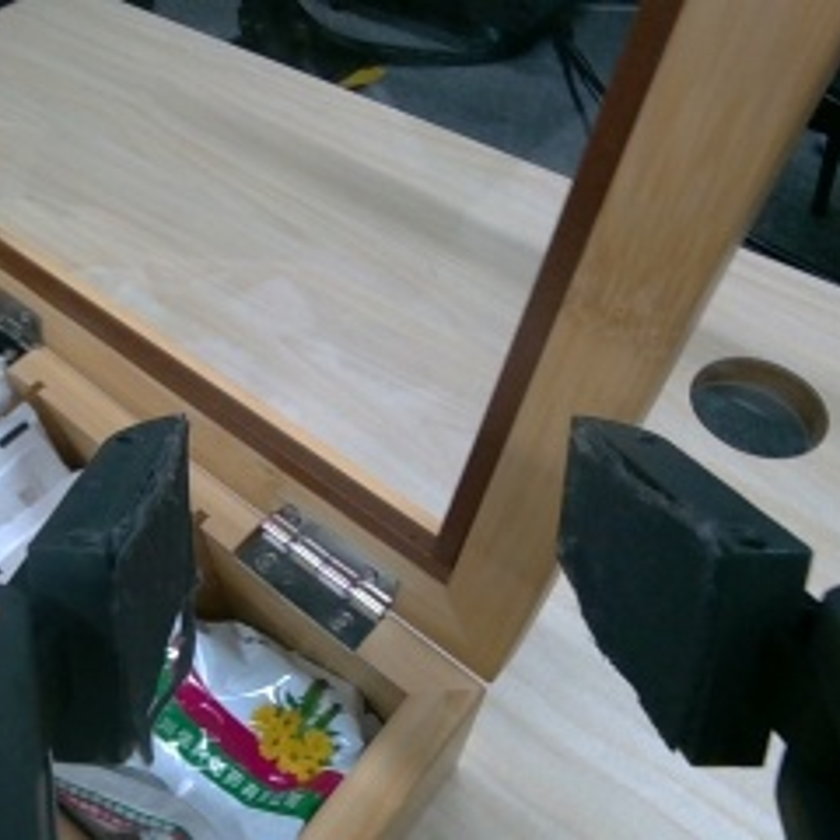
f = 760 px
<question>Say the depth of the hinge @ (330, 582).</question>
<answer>18.3 cm.</answer>
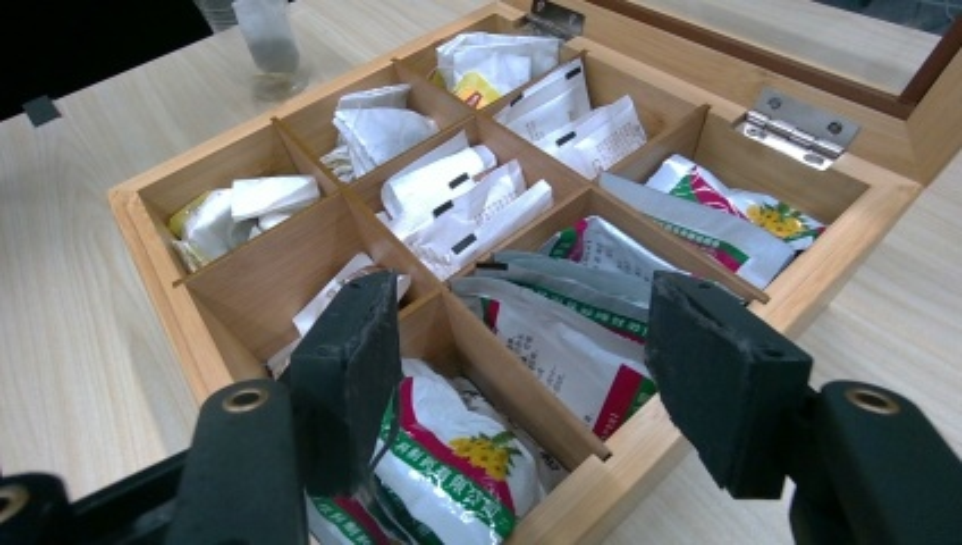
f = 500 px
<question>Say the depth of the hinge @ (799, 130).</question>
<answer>19.3 cm.</answer>
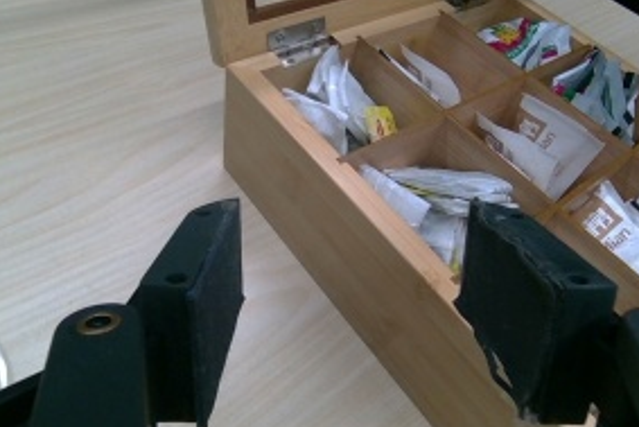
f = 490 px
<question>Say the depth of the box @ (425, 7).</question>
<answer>30.7 cm.</answer>
